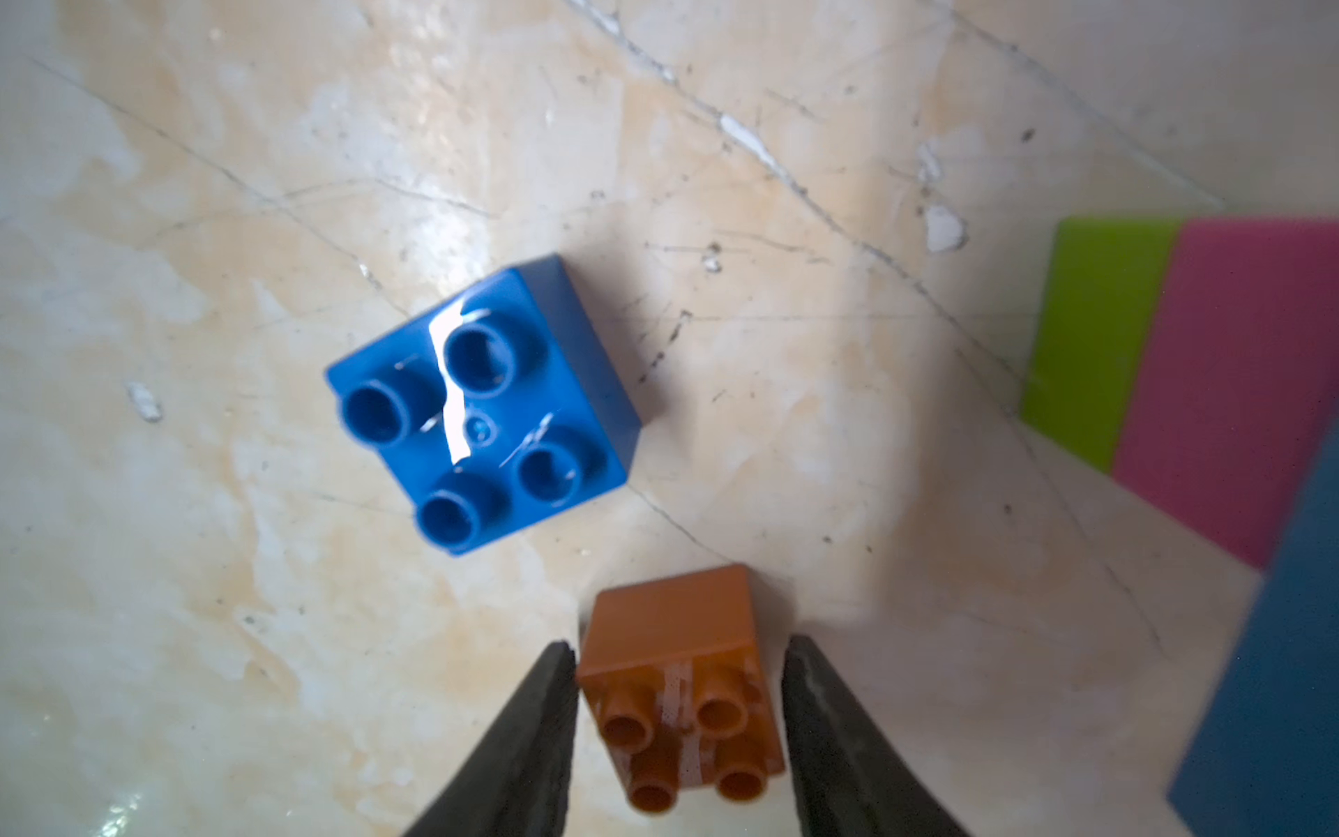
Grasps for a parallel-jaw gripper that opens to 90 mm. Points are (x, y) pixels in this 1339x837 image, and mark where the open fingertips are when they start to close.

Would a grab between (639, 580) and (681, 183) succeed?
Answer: No

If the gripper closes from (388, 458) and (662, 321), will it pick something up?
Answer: Yes

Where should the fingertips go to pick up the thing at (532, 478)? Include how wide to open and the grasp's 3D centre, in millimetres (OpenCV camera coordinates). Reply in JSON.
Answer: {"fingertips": [[363, 520], [706, 237]], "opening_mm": 79, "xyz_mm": [-27, -3, 79]}

